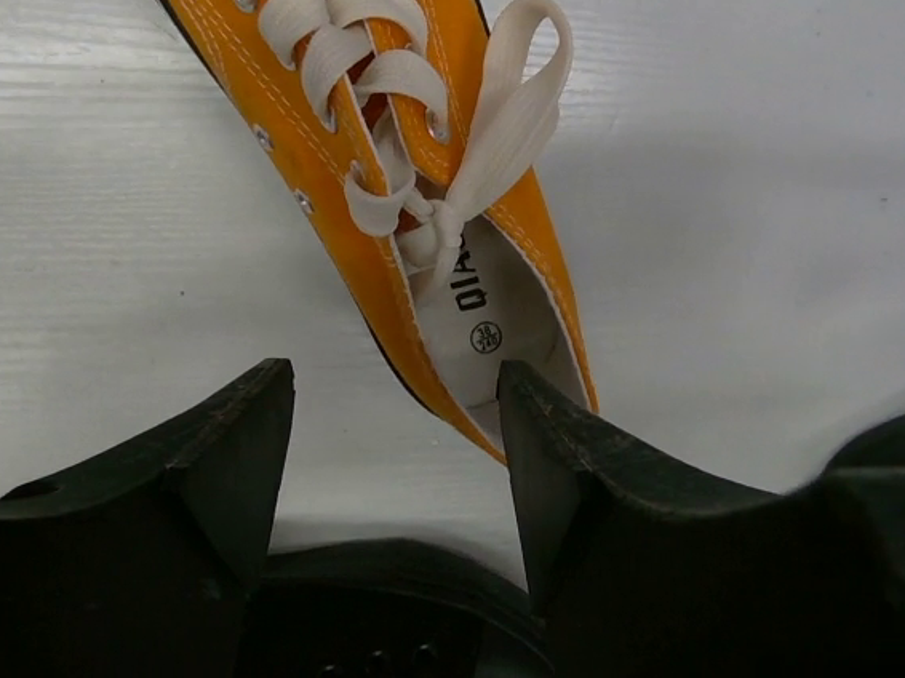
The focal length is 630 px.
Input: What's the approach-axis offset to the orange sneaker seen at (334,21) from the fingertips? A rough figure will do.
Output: 0.05 m
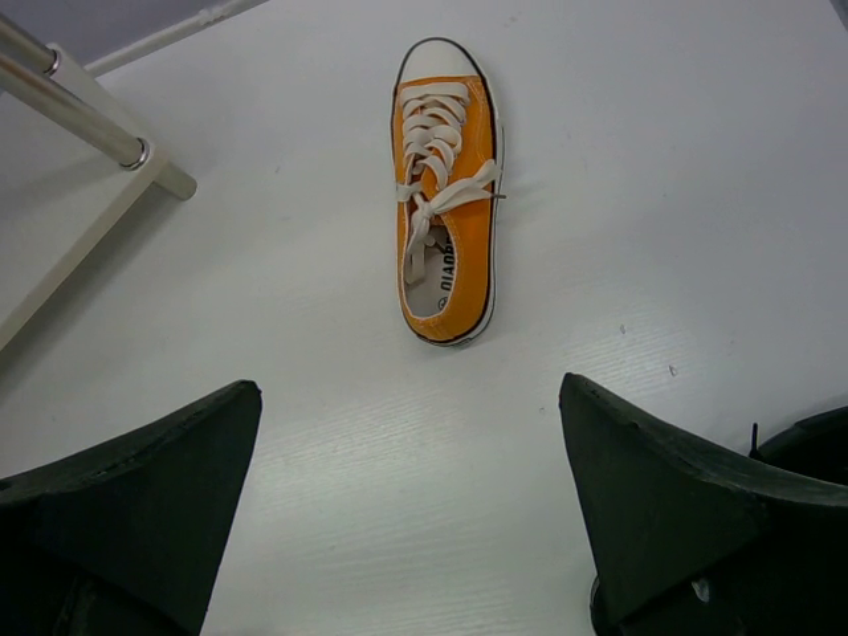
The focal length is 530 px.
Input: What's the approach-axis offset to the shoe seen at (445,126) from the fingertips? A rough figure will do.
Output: 0.26 m
